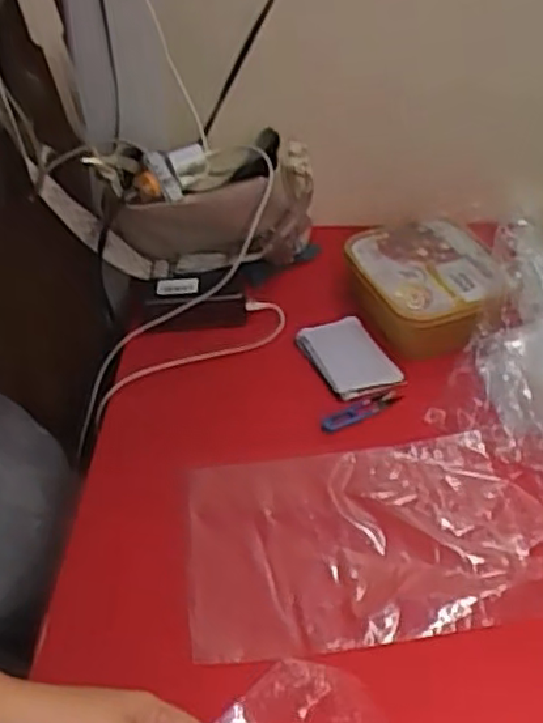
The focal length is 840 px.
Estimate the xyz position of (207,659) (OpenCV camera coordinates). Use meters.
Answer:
(-0.055, 0.255, 0.710)

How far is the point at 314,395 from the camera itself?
976 mm

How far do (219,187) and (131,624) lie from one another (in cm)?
57.0

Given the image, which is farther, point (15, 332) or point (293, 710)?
point (15, 332)

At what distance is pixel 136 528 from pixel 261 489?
0.13m

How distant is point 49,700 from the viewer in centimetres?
48.9

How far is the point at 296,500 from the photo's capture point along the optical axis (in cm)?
84.8

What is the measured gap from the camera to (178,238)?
112.8 cm

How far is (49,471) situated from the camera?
3.623 feet

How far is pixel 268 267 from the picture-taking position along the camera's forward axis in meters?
1.19

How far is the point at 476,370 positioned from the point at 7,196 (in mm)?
627

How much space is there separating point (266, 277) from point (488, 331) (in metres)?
0.37

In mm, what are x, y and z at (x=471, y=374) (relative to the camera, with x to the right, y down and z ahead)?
(220, 15, 934)

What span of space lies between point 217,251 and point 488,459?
0.48 m

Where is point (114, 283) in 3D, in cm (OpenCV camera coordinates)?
(-21.6, -10.7, 115.0)

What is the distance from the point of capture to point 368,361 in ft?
3.27

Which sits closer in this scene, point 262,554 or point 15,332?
point 262,554

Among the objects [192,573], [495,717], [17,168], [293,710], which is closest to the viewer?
[293,710]

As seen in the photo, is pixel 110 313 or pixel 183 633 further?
pixel 110 313

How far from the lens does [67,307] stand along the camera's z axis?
3.833ft

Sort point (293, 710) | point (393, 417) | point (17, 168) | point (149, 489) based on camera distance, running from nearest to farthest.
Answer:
point (293, 710) → point (149, 489) → point (393, 417) → point (17, 168)

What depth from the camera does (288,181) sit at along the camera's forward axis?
109.5cm

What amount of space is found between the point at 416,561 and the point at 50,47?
0.70 meters
